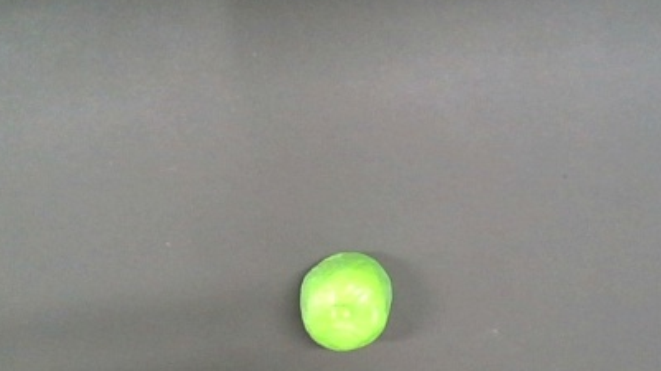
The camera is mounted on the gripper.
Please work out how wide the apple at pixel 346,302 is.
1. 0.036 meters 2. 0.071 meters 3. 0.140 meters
2
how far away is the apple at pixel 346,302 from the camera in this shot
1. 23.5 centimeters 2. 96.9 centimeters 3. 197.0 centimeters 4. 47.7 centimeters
4
